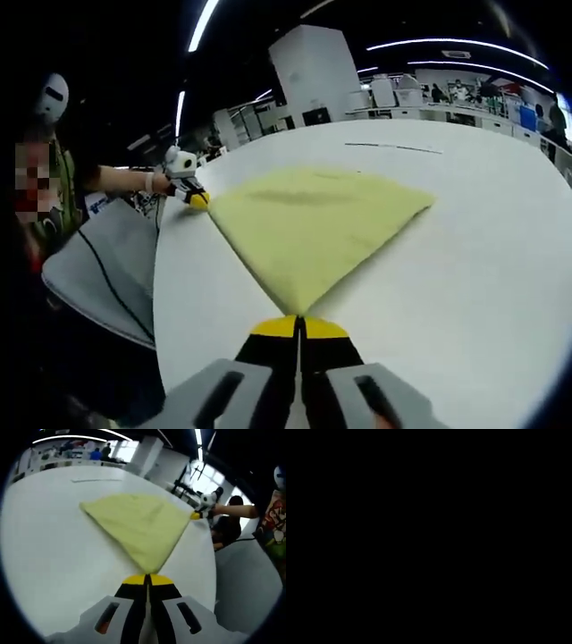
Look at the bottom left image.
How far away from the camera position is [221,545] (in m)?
0.71

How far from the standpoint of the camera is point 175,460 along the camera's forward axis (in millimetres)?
3437

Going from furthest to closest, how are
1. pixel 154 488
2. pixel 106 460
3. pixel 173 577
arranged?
pixel 106 460 > pixel 154 488 > pixel 173 577

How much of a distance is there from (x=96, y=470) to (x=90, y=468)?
0.13 m

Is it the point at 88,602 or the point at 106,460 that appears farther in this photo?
the point at 106,460

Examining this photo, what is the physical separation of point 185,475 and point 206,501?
0.66 metres

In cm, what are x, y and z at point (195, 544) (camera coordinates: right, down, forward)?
(14.0, 3.0, 24.9)

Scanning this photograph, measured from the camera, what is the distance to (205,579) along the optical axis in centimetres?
15.8

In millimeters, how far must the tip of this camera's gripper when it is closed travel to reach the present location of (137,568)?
11

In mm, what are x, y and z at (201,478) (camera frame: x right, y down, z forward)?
(2505, -2526, 3257)

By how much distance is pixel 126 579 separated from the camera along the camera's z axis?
0.09 metres

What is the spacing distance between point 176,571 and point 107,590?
0.373 feet

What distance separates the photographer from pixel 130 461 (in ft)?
11.44

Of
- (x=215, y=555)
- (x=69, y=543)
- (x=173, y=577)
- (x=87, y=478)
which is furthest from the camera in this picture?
(x=87, y=478)

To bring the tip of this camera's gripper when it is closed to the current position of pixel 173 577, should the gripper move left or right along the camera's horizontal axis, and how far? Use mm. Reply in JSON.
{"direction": "right", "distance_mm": 46}

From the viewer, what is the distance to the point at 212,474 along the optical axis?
9.613 feet

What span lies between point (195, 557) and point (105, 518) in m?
0.21

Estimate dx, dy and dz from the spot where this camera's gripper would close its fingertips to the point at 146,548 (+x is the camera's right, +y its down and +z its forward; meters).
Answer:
(0.002, -0.027, 0.025)

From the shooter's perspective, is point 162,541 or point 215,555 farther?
point 215,555

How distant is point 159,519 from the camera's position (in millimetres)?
245

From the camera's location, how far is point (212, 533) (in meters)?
0.91

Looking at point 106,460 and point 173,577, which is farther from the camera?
point 106,460

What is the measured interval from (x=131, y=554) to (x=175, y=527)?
163mm

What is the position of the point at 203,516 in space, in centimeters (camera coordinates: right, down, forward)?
(26.1, -8.1, 38.1)

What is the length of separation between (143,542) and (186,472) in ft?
3.40

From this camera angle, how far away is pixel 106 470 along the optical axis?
634mm

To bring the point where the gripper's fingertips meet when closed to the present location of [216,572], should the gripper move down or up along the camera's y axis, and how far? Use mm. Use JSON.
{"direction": "down", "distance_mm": 54}
